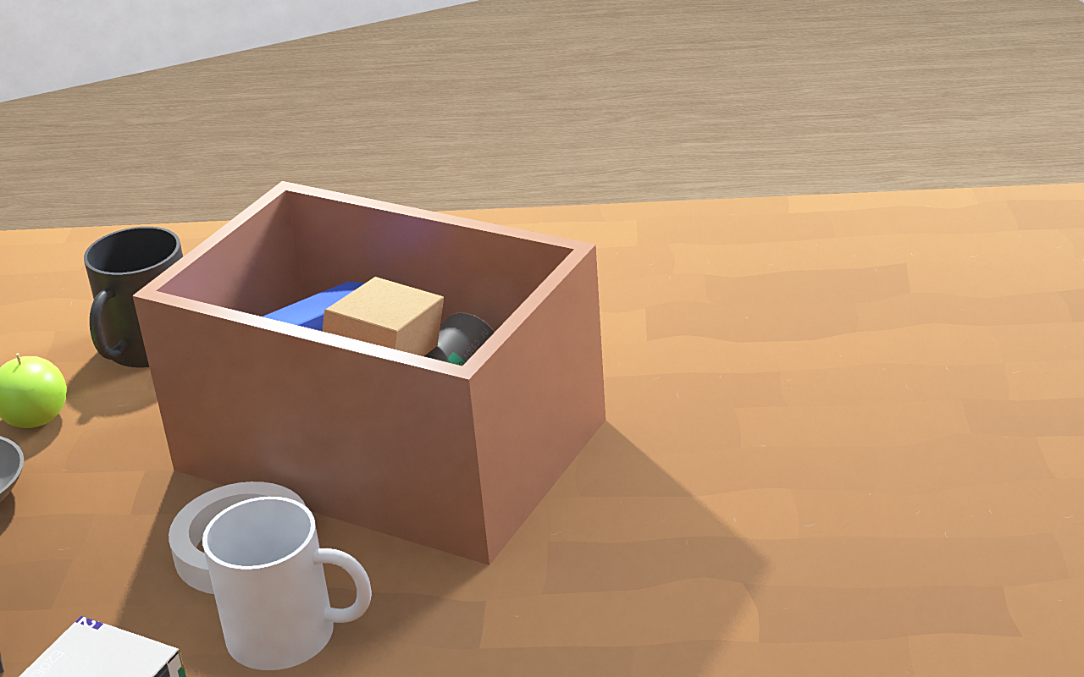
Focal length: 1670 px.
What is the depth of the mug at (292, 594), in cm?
118.7
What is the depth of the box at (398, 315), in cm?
135.5
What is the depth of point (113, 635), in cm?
115.9
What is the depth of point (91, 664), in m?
1.136
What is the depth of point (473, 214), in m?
1.715
